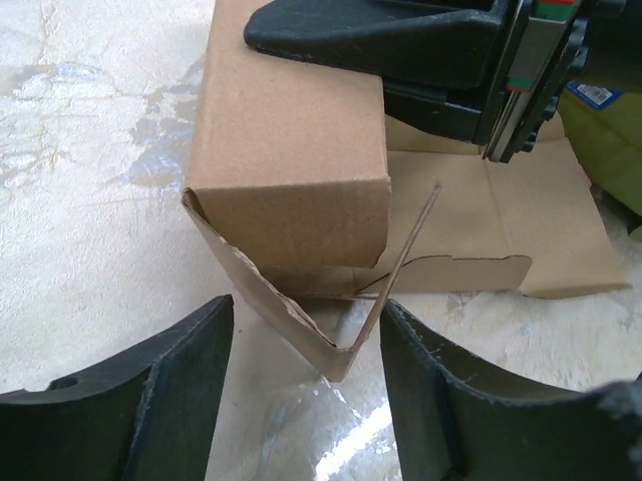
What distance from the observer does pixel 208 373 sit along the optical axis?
11.4 centimetres

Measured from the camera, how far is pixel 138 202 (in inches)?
7.99

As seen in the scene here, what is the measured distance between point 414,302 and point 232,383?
11.1cm

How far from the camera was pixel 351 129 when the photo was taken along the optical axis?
0.361 feet

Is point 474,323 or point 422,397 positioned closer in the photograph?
point 422,397

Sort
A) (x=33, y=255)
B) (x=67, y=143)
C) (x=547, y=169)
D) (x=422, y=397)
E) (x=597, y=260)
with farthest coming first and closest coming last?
1. (x=547, y=169)
2. (x=597, y=260)
3. (x=67, y=143)
4. (x=33, y=255)
5. (x=422, y=397)

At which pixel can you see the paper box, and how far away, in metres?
(291,149), 0.108 metres

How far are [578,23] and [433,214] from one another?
0.561 ft

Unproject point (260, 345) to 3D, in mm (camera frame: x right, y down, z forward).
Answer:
(-33, 50, 192)

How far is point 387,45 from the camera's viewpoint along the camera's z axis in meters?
0.108

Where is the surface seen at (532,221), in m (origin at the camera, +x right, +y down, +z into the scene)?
(0.147, -0.016, 0.278)

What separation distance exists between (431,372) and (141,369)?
2.39 inches

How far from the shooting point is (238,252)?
0.117 m

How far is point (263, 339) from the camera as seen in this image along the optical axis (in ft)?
0.636

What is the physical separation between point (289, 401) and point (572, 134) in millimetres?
301

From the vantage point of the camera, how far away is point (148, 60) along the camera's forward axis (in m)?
0.242

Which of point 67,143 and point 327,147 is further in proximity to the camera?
point 67,143

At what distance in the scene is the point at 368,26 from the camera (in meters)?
0.108
